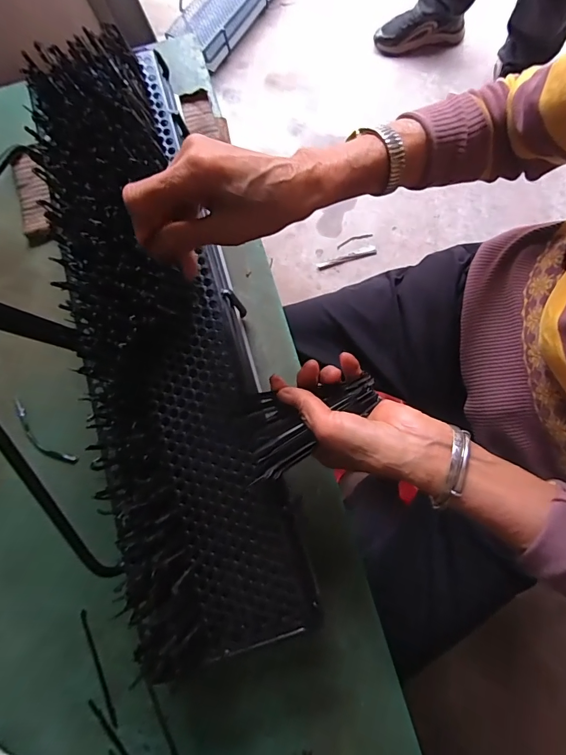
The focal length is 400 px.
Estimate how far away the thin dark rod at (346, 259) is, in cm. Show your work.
Opposite edges: (315, 266), (376, 249)
Physical size ≈ 17.6 cm
Apparent size = √((376 - 315)² + (266 - 249)²) = 63 px
Depth = focal length · physical size / apparent size = 400 · 17.6 / 63 = 111.7 cm
